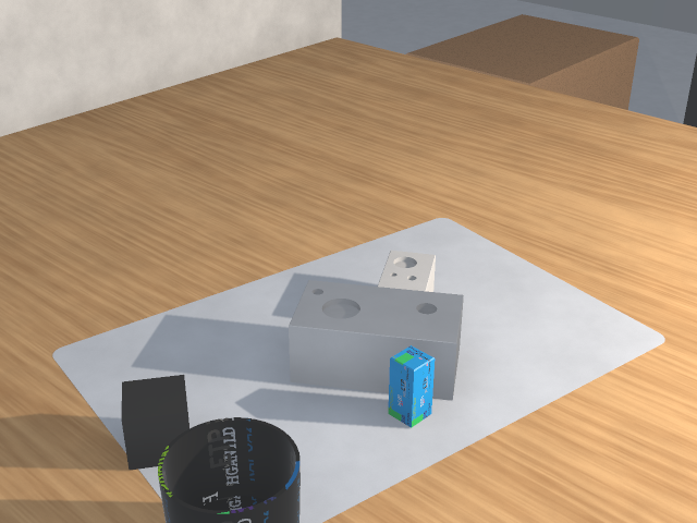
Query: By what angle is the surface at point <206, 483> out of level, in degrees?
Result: 87°.
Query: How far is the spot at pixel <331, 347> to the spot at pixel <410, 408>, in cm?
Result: 8 cm.
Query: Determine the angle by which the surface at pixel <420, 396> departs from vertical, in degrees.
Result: 0°.
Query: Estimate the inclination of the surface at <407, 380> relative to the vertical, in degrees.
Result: 0°.
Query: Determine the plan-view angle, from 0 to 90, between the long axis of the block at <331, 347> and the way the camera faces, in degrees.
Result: 80°.
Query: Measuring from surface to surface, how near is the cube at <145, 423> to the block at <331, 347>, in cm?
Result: 8 cm.
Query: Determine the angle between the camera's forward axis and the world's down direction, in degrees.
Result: 61°.
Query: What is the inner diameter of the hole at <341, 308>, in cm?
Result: 3 cm.
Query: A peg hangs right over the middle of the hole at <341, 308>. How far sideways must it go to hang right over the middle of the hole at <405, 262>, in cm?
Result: 11 cm.
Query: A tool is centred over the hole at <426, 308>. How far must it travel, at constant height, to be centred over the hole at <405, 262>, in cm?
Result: 9 cm.
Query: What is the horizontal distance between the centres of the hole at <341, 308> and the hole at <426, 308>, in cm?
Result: 6 cm.
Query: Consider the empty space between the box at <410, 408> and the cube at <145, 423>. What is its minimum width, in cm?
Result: 14 cm.
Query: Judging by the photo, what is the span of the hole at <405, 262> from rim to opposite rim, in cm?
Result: 2 cm.
